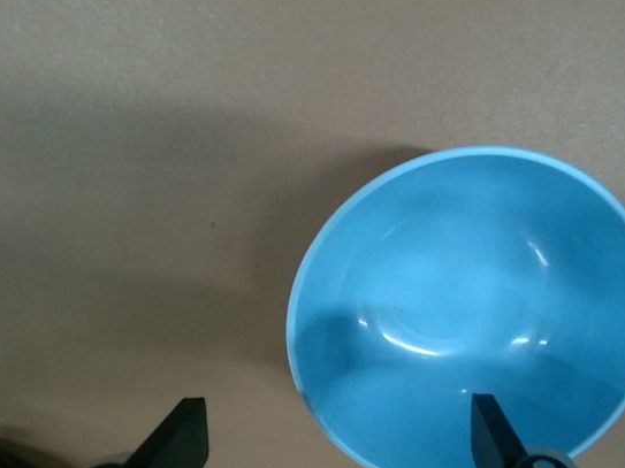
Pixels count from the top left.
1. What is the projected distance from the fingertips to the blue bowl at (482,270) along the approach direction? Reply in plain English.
Along the tool axis, the blue bowl sits beyond the tool tip by 0.046 m.
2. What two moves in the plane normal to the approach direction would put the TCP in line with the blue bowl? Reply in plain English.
The horizontal and vertical correction to target the blue bowl is 0.063 m right and 0.042 m up.
